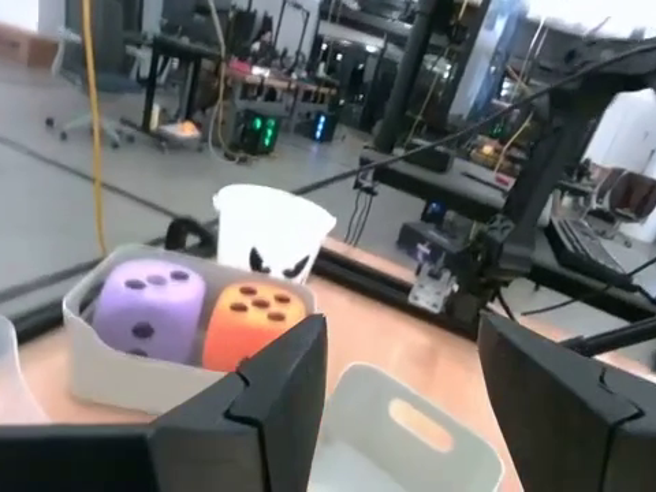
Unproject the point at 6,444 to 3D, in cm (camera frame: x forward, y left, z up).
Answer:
(3.7, 2.6, -1.6)

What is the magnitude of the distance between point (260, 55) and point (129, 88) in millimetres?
1430

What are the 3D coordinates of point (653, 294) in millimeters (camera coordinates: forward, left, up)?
(837, -655, -98)

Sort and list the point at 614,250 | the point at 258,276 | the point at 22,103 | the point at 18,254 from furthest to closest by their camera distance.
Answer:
the point at 22,103, the point at 18,254, the point at 614,250, the point at 258,276

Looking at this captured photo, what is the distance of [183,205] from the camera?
9.936ft

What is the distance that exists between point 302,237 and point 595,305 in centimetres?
69.4

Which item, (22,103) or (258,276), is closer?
(258,276)

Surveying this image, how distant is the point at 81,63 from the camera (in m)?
3.610

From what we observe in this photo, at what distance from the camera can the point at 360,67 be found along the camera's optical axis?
4761 millimetres

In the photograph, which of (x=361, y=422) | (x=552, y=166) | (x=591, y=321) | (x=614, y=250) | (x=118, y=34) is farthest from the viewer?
(x=118, y=34)

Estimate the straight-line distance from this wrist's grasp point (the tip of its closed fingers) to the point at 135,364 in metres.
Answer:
0.302

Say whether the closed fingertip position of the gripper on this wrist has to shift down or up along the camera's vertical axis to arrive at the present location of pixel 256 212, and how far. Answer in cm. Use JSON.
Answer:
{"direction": "up", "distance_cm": 6.0}

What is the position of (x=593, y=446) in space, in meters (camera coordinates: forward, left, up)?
(0.059, -0.037, -0.028)

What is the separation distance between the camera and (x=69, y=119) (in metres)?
4.050

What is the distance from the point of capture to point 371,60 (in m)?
4.716

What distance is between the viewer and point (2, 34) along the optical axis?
510.4 cm

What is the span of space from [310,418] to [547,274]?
0.938 meters

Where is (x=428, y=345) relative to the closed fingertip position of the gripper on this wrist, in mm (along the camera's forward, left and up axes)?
(479, -118, -113)

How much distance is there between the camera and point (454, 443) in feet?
1.087

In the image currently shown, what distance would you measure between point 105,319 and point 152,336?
0.038 m

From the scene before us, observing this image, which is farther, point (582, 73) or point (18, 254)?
point (18, 254)

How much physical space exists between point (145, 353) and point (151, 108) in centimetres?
419.9

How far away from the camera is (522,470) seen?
81mm

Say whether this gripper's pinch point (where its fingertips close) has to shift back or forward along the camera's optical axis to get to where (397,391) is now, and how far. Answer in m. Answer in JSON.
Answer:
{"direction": "forward", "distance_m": 0.248}

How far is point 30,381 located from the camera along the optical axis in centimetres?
36.7

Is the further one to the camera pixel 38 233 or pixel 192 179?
pixel 192 179

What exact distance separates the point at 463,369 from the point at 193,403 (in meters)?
0.543
